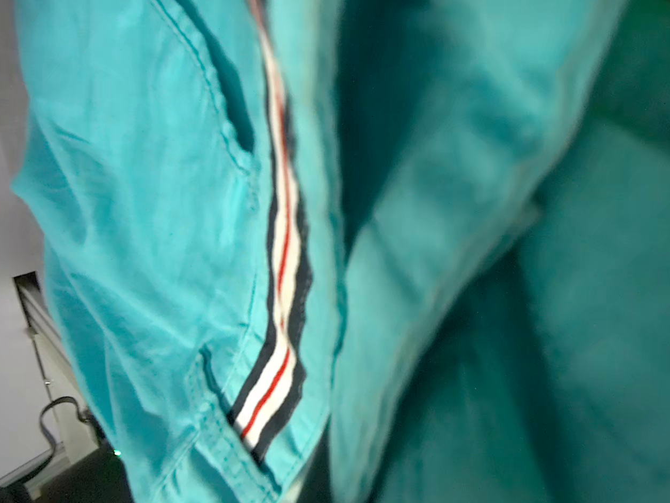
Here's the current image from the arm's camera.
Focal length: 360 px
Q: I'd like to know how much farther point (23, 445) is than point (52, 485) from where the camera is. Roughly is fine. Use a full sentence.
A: In this image, point (23, 445) is behind point (52, 485) by roughly 0.32 meters.
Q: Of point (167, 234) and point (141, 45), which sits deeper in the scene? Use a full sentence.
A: Given point (167, 234) and point (141, 45), the farther one from the lens is point (167, 234).
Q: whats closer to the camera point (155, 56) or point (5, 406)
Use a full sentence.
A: Of point (5, 406) and point (155, 56), the one nearer the lens is point (155, 56).
